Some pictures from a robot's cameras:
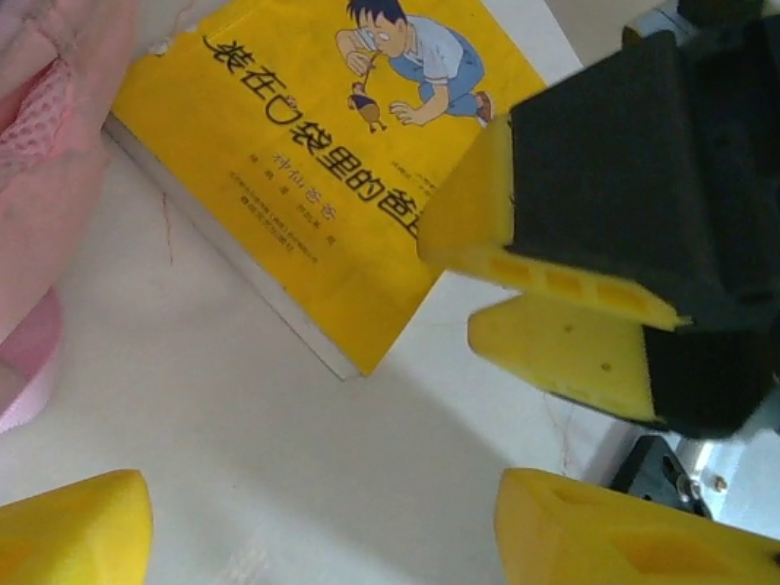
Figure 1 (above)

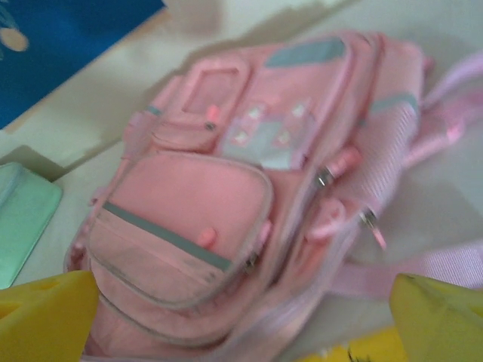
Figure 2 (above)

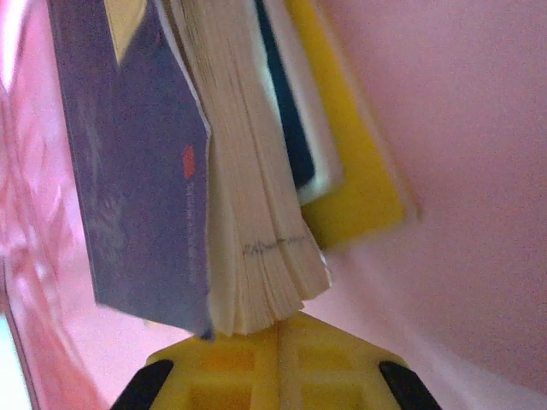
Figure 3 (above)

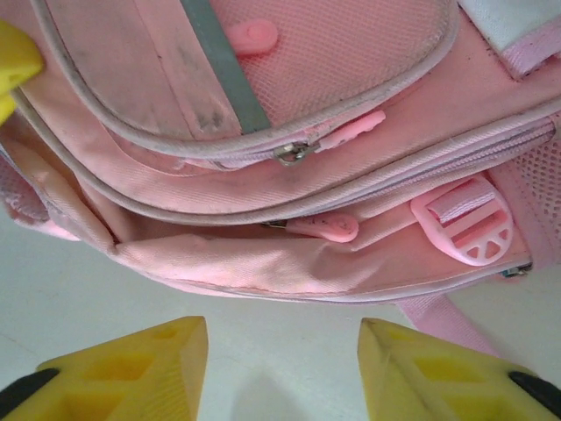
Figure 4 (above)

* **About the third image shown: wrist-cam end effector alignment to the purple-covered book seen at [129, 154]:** Left 0.04 metres, up 0.04 metres.
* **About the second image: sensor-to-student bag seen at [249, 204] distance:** 0.26 metres.
